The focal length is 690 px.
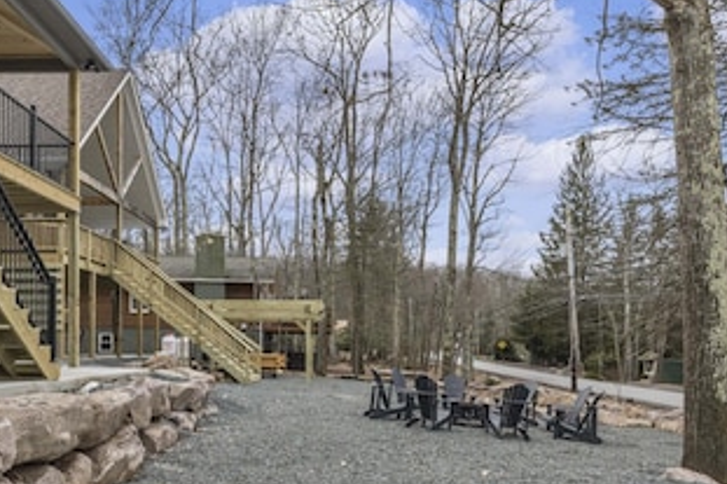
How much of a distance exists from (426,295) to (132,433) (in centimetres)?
3474

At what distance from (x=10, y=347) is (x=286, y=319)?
13.8m

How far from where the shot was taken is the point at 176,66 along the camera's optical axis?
98.3 ft

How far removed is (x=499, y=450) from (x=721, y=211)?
3742 mm

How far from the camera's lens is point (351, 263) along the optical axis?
28014 mm

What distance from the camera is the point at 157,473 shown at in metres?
6.06

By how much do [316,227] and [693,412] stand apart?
73.9ft

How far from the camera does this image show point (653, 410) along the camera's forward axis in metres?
17.5

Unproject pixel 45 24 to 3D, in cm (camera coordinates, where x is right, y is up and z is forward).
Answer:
(-399, 266, 883)

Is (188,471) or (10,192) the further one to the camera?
(10,192)

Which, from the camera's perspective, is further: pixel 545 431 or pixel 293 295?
pixel 293 295

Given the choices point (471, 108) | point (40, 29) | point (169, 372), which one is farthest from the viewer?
point (471, 108)

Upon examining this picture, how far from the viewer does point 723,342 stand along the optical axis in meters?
7.29

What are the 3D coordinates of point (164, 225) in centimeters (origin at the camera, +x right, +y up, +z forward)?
(-780, 53, 2678)

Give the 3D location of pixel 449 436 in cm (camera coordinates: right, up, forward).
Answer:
(124, -285, 986)

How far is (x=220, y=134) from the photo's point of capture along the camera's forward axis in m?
31.6

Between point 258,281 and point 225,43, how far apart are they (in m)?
10.3

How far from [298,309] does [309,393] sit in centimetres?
485

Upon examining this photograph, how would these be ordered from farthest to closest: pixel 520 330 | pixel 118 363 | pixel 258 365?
pixel 520 330 > pixel 258 365 > pixel 118 363

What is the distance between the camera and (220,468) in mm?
6493

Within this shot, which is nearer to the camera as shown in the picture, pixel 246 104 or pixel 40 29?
pixel 40 29

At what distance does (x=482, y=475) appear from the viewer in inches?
270

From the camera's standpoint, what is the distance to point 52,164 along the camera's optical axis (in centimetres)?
1618
